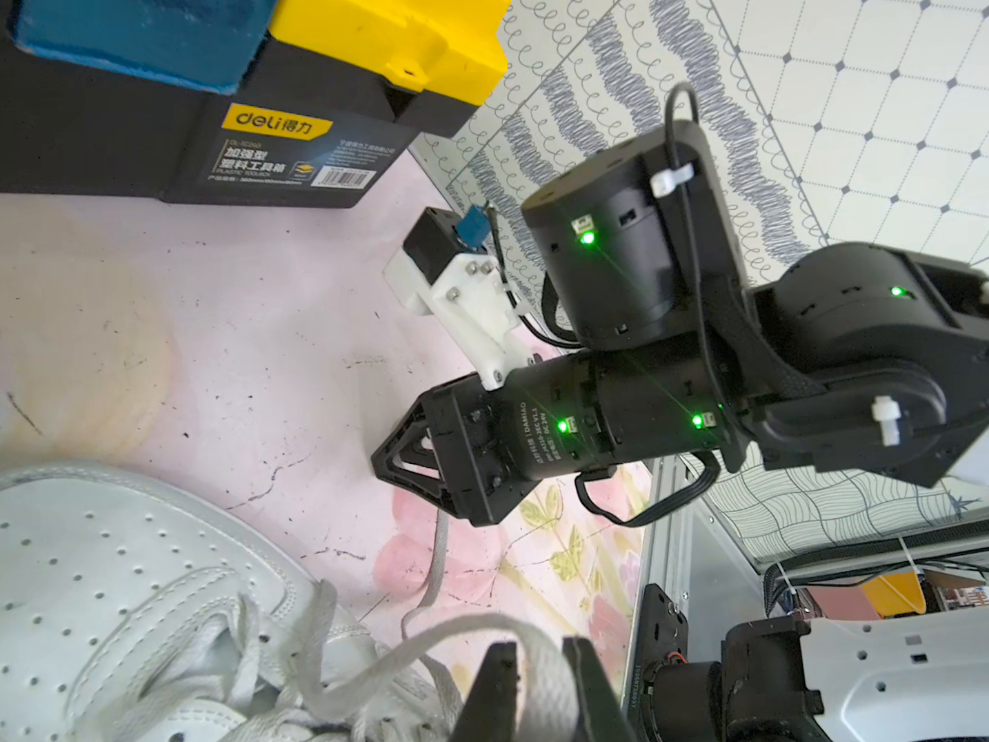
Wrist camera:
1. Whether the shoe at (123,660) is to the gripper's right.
No.
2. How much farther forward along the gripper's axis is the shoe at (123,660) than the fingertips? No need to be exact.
Around 3 centimeters.
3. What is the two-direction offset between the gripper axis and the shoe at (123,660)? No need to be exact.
Left 12 centimeters and down 4 centimeters.
